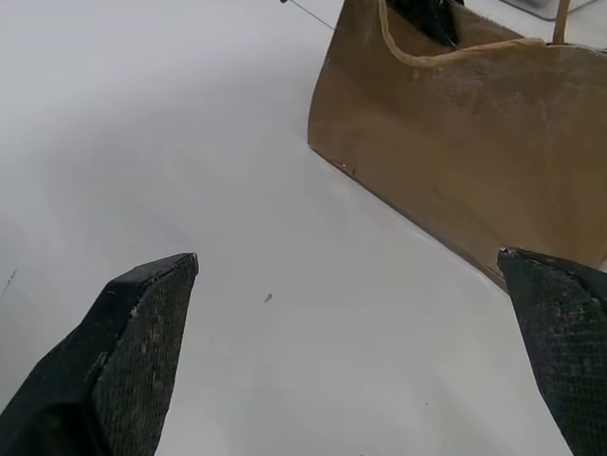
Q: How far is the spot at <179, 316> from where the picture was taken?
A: Approximately 9.1 centimeters.
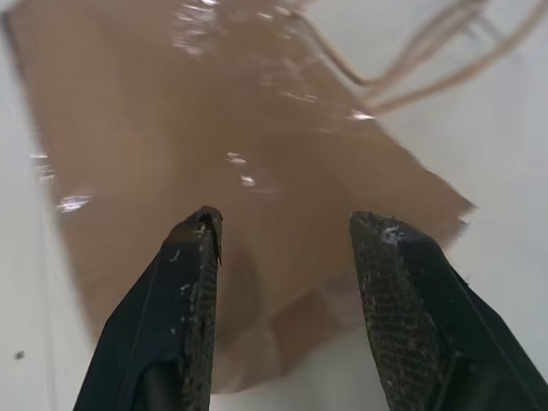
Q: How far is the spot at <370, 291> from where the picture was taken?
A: Approximately 8.9 centimeters.
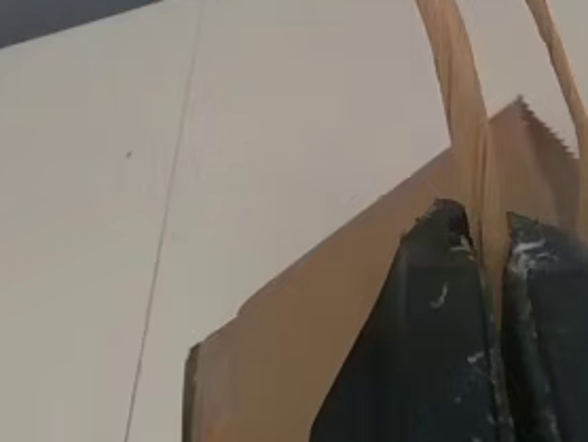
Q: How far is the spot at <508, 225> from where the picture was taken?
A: Approximately 8.4 centimeters.
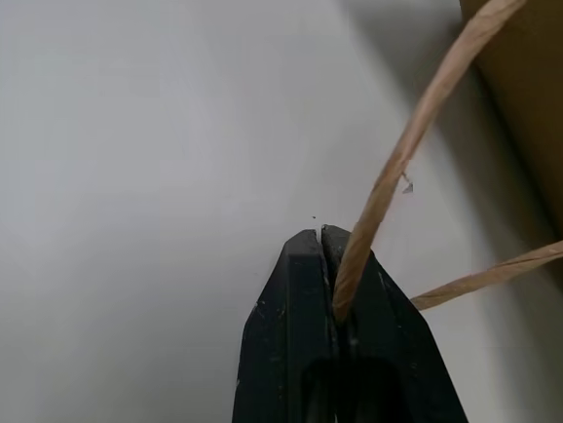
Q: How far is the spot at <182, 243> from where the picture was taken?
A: Approximately 9.5 centimeters.
